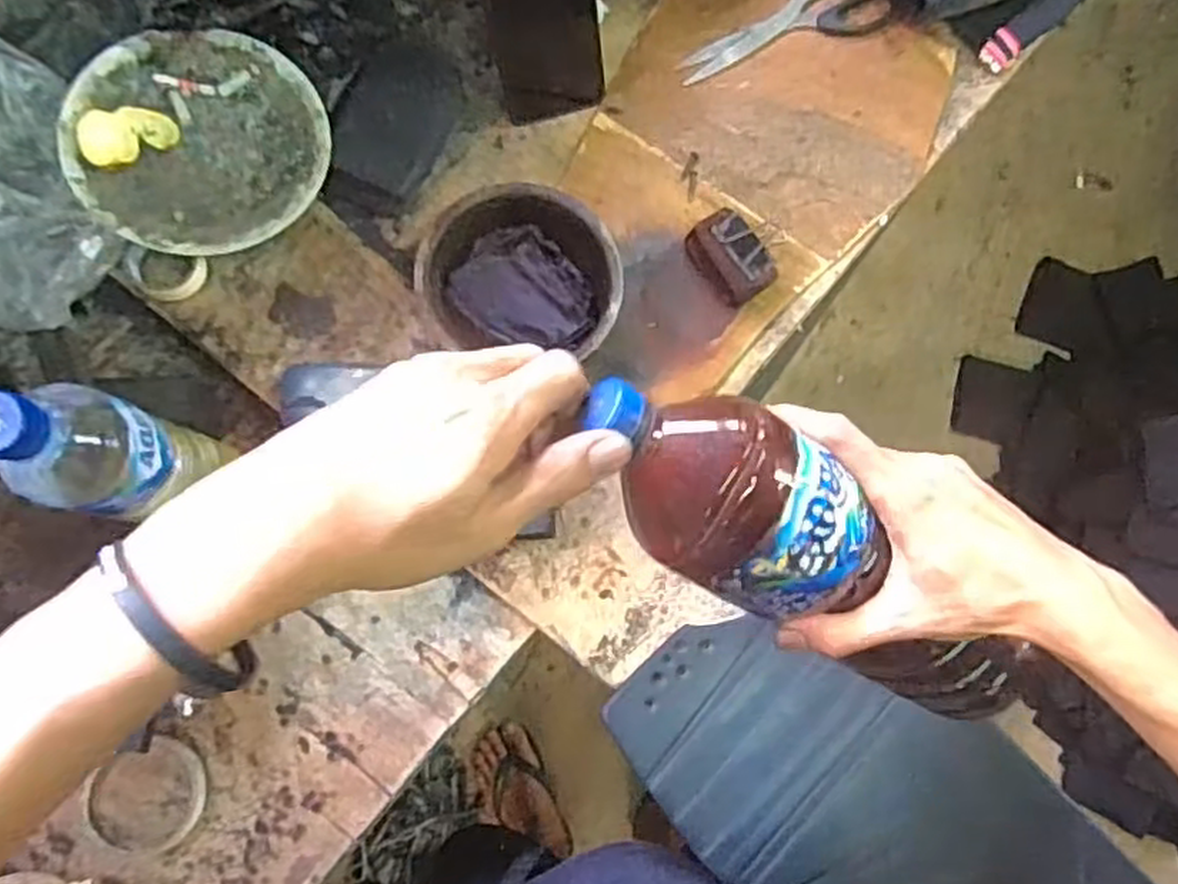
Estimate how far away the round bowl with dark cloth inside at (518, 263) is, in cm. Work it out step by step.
Edges: (415, 273), (623, 273)
Physical size ≈ 15.4 cm
Apparent size = 623 - 415 = 208 px
Focal length ≈ 830 px
Depth = focal length * physical size / apparent size = 830 * 15.4 / 208 = 61.5 cm
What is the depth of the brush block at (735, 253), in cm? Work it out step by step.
Edges: (702, 219), (758, 295)
Physical size ≈ 7.4 cm
Apparent size = sqrt((758 - 702)^2 + (295 - 219)^2) = 94 px
Depth = focal length * physical size / apparent size = 830 * 7.4 / 94 = 65.3 cm
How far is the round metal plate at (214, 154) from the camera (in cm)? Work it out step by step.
Edges: (56, 144), (331, 144)
Physical size ≈ 19.7 cm
Apparent size = 331 - 56 = 275 px
Depth = focal length * physical size / apparent size = 830 * 19.7 / 275 = 59.5 cm
